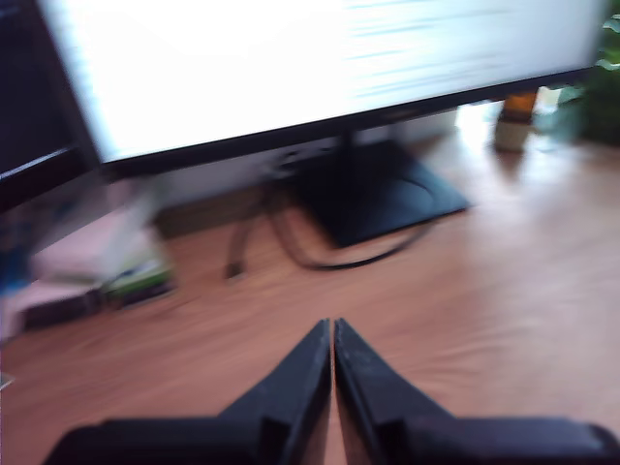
Can you tell if point (420,135) is more than 100cm away from the camera? No
Can you tell if point (382,292) is more than 60cm away from the camera? No
Can you tell if point (532,100) is more than 40cm away from the camera? Yes
Can you tell if point (360,227) is more than 20cm away from the camera? Yes
Can you tell if point (91,235) is more than 50cm away from the camera? No
Can you tell if point (126,145) is more than 40cm away from the camera? No
